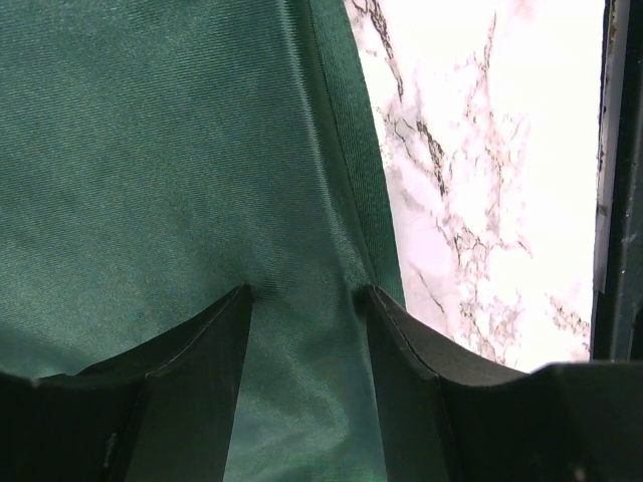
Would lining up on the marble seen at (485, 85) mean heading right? yes
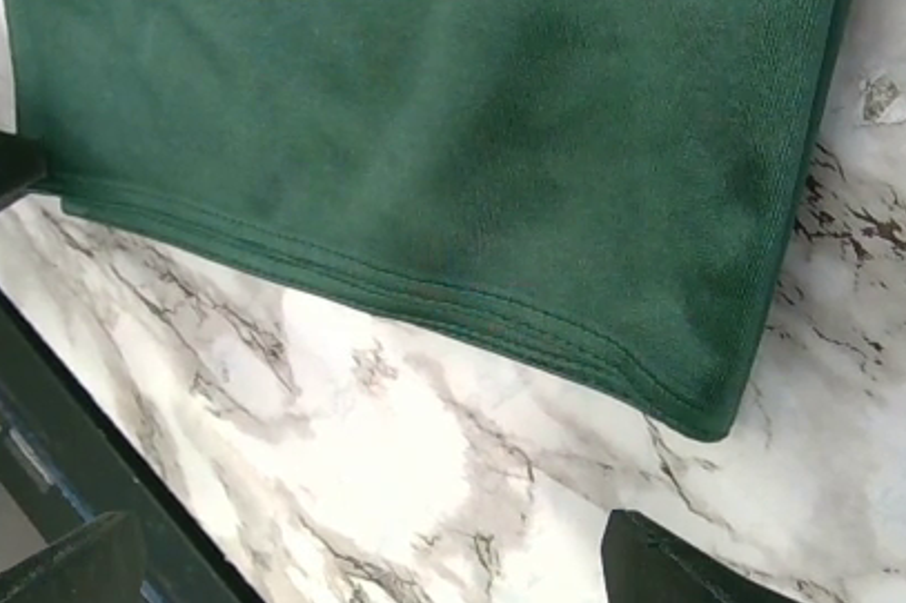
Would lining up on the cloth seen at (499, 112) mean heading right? yes
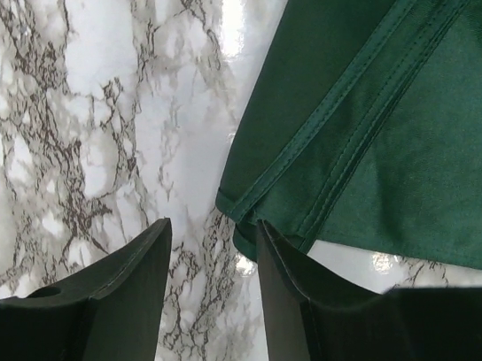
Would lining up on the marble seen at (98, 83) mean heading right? no
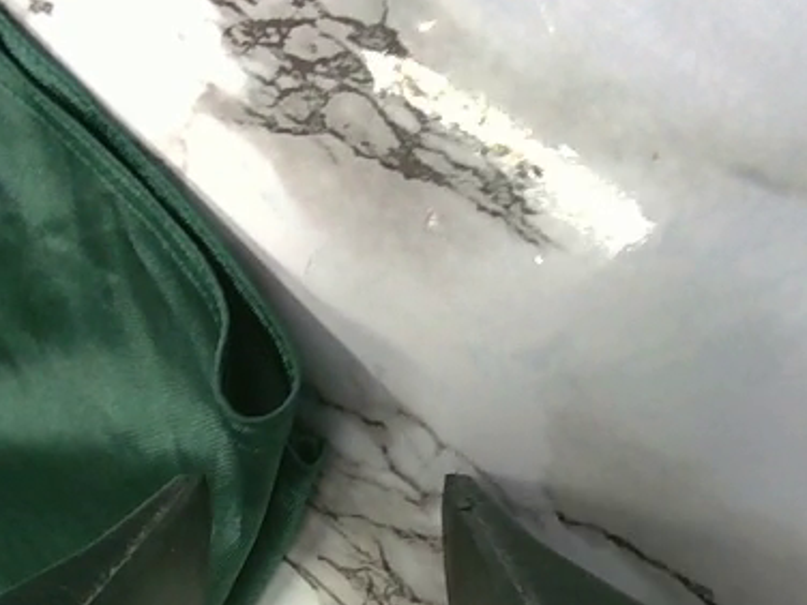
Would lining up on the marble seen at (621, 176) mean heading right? yes
